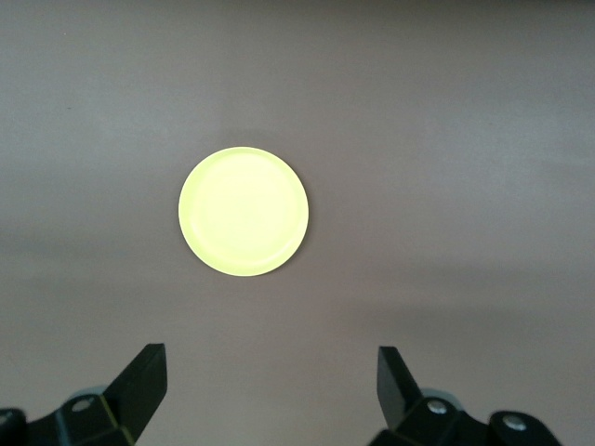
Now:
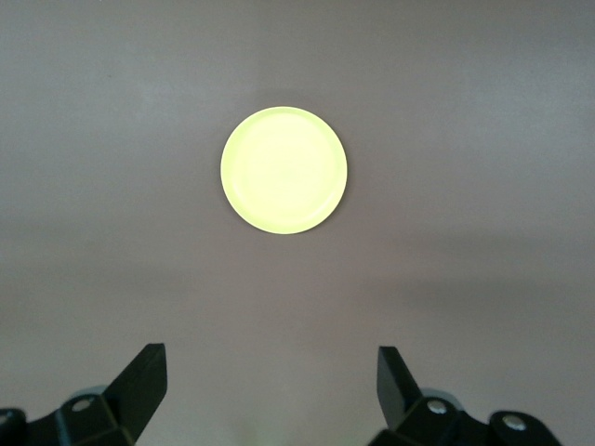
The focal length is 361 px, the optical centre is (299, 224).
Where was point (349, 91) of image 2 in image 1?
[312, 134]
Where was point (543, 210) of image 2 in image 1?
[504, 259]
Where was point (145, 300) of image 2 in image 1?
[92, 342]
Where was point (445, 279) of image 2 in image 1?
[408, 327]
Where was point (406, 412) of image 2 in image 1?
on the gripper
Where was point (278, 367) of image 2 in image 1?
[232, 418]
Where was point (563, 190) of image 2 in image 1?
[523, 239]
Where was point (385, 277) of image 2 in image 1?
[346, 323]
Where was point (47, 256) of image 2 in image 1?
out of view
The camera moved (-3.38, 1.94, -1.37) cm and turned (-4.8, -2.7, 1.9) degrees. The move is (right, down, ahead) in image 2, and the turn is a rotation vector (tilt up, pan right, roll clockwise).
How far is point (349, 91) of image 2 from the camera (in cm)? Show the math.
Match in image 1: (312, 134)
Lens distortion: small
With the camera's turn undone = (312, 134) rotated by (4.8, 2.7, -1.9) degrees = (326, 100)
Shift in x = 326 - 349 = -23 px
Pixels from centre = 326 - 299 = 27 px
Depth = (focal length * move right - pixels from centre * move ahead) / shift = (361 * (-3.38) - 27 * (-1.37)) / (-23) = (-1220.18 - (-36.99)) / (-23) = -1183.19 / (-23) = 51.4 cm
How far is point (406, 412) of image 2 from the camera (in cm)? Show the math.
Match in image 1: it moves with the camera, so can't triangulate
Depth: about 11.2 cm
